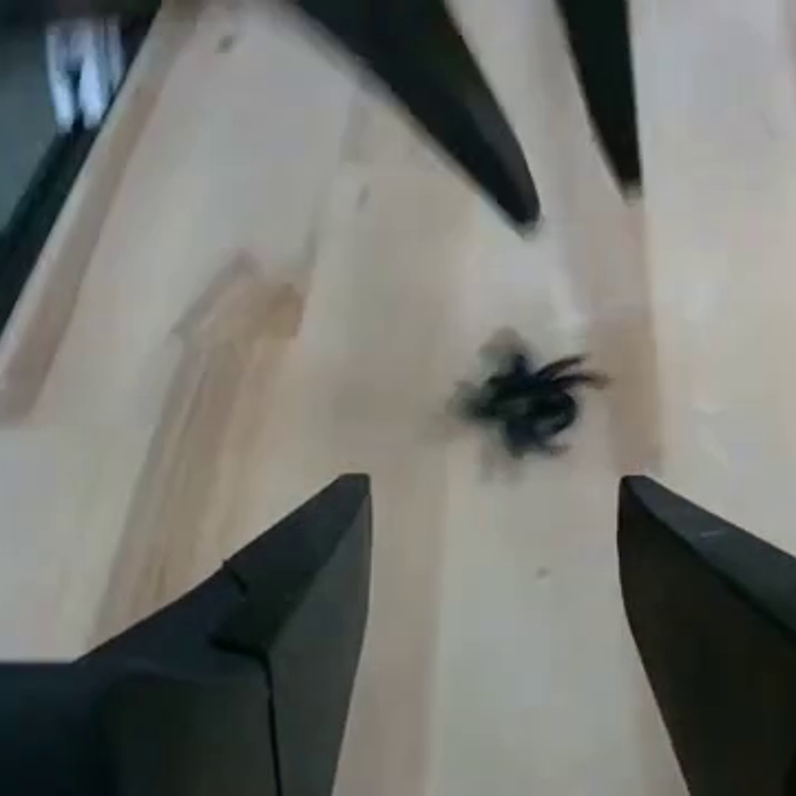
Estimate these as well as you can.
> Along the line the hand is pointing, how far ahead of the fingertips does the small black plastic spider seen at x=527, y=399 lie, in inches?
2 inches.
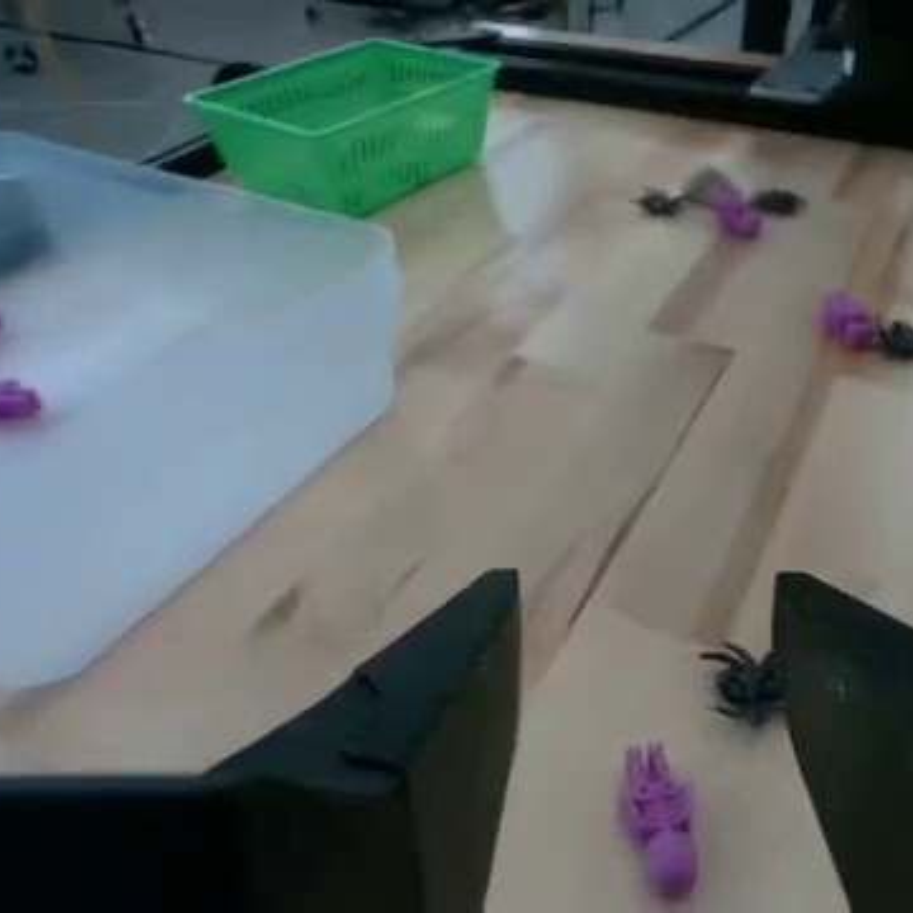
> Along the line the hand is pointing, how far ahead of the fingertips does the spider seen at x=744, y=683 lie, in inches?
4 inches.
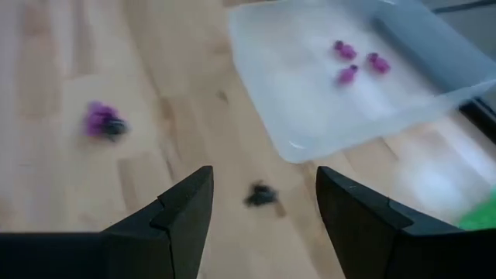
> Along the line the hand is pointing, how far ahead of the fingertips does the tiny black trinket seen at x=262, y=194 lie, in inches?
4 inches.
